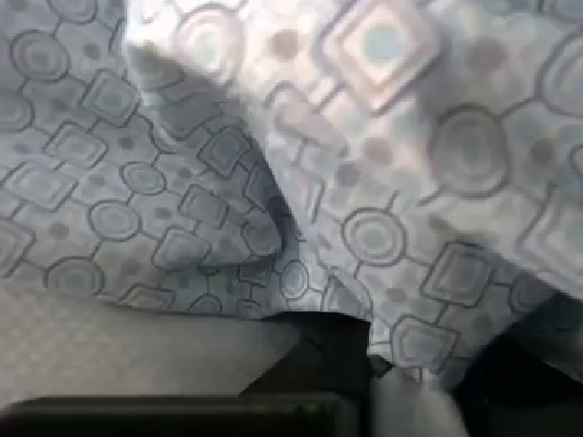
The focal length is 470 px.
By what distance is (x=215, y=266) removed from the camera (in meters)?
0.111

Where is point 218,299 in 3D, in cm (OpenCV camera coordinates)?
(-1.7, 1.9, 11.4)

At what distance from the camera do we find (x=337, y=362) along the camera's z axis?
0.217 ft

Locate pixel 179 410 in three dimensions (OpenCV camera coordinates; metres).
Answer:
(-0.008, 0.014, 0.036)

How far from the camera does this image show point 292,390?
0.197ft

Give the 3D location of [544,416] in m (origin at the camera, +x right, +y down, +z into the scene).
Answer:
(0.024, 0.019, 0.041)

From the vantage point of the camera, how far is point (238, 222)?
0.109 meters

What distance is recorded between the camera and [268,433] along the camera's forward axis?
35 mm

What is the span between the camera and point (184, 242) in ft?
0.354

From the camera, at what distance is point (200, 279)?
0.112 meters

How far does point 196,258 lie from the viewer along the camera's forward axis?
108 millimetres

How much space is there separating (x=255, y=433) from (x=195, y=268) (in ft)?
0.255

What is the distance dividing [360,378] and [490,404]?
0.017m

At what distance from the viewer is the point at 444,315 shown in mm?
71
